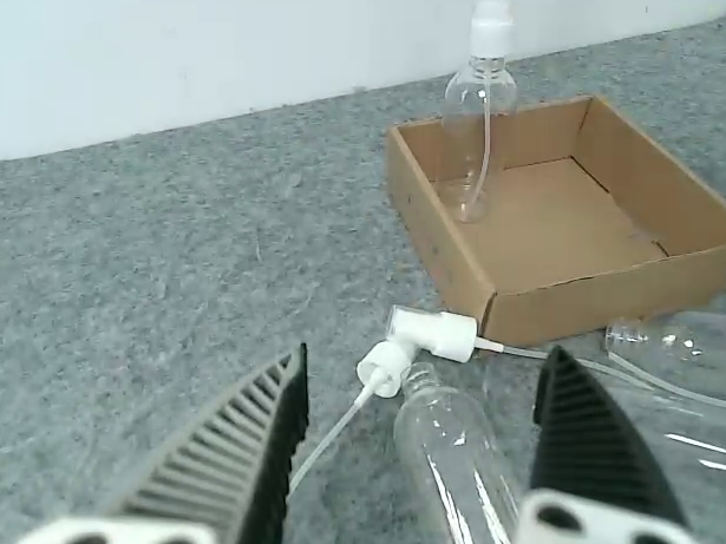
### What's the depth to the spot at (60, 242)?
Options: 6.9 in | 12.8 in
12.8 in

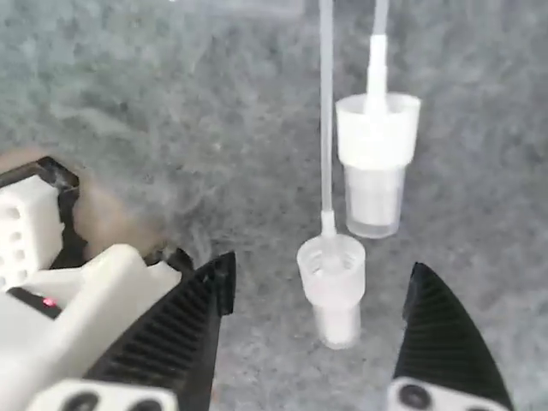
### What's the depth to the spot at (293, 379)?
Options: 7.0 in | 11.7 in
7.0 in

